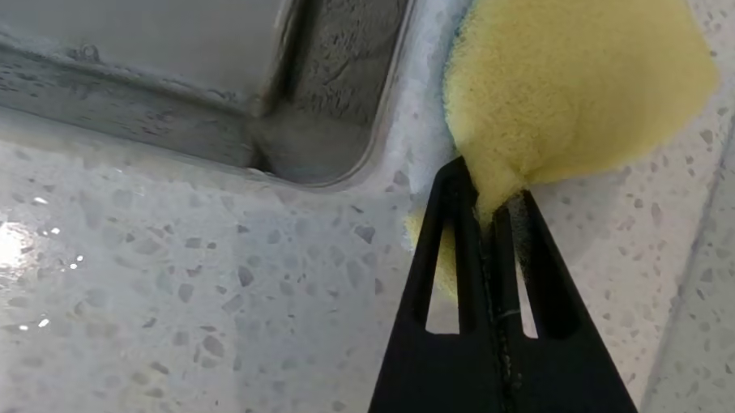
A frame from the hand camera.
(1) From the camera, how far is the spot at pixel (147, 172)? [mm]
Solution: 113 mm
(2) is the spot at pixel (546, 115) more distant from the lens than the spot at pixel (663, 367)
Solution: no
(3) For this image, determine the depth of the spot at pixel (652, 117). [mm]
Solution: 121 mm
